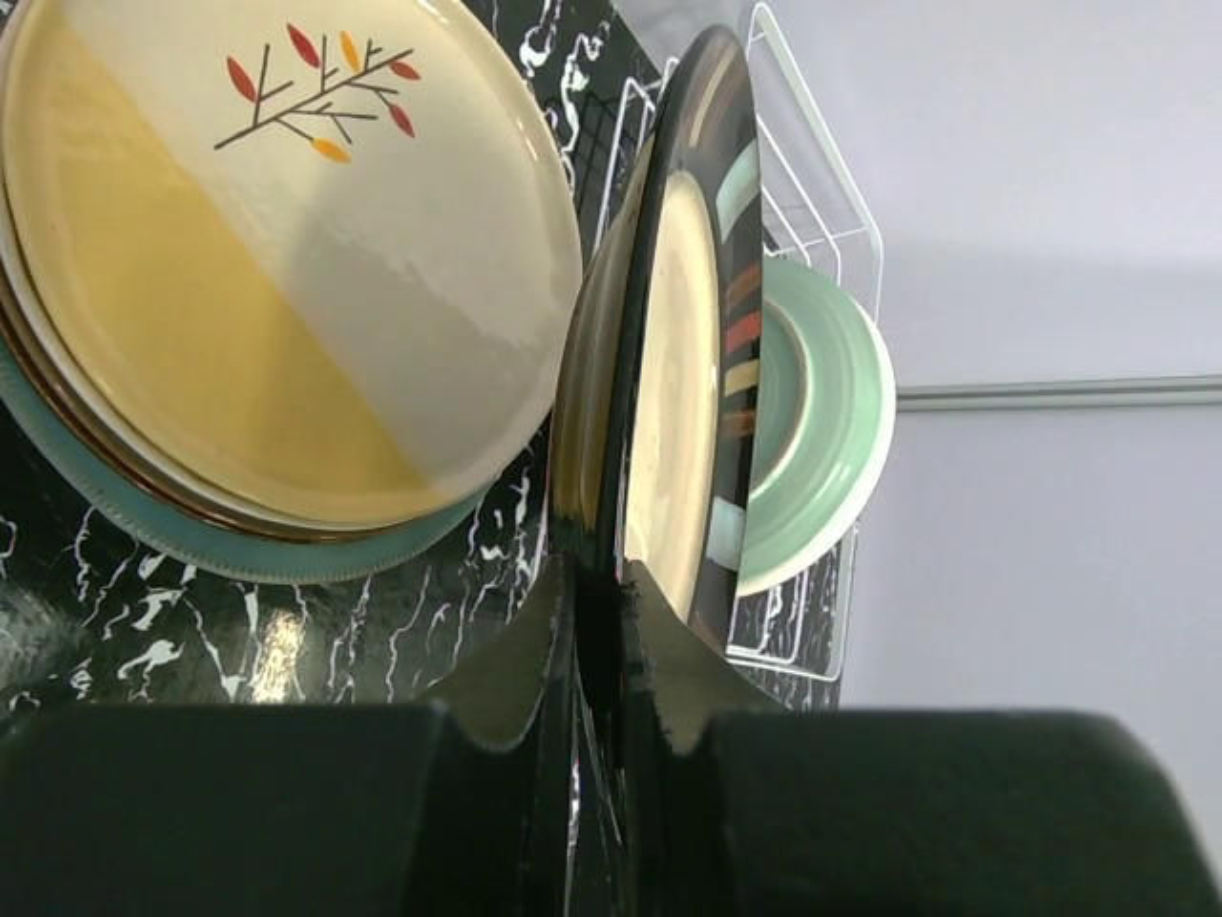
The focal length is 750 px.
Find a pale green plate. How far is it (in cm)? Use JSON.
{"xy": [825, 421], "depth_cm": 36.3}
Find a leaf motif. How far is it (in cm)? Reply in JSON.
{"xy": [239, 77], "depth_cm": 23.1}
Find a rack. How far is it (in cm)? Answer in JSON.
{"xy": [821, 224], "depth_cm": 67.5}
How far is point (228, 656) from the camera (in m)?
0.308
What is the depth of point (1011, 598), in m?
0.923
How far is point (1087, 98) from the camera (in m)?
0.518
